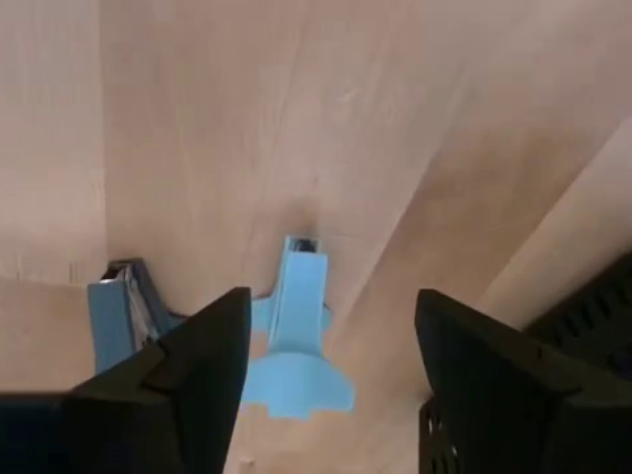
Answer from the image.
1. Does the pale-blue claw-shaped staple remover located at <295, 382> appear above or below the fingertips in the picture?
below
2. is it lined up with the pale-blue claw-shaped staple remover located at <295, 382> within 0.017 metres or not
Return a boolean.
false
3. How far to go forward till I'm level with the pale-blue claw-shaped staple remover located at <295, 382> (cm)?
1.5 centimetres
